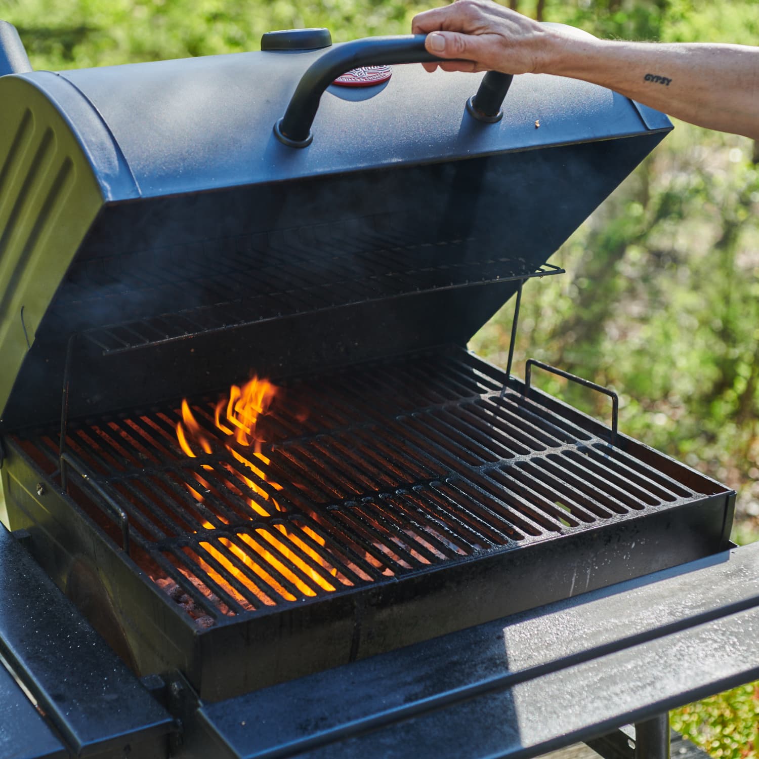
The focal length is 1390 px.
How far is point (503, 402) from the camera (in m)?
1.90
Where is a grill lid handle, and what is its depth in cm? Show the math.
Position in the image: (374, 57)
Edge pixels: (292, 95), (511, 75)
Size in the image = √((511 − 292)² + (95 − 75)²) = 220 px
True size ≈ 22.6 cm
Distance = focal length × true size / size in the image = 1390 × 22.6 / 220 = 142.8 cm
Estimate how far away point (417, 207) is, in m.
1.82
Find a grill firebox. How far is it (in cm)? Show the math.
Position in the image: (373, 512)
Edge pixels: (43, 560), (728, 491)
Size in the image = √((728 − 43)² + (560 − 491)²) = 688 px
True size ≈ 80.4 cm
Distance = focal length × true size / size in the image = 1390 × 80.4 / 688 = 162.4 cm
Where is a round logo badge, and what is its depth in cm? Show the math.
Position in the image: (364, 77)
Edge pixels: (332, 83), (391, 71)
Size in the image = √((391 − 332)² + (83 − 71)²) = 60 px
True size ≈ 6.7 cm
Distance = focal length × true size / size in the image = 1390 × 6.7 / 60 = 155.2 cm
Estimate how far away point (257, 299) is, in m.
1.73
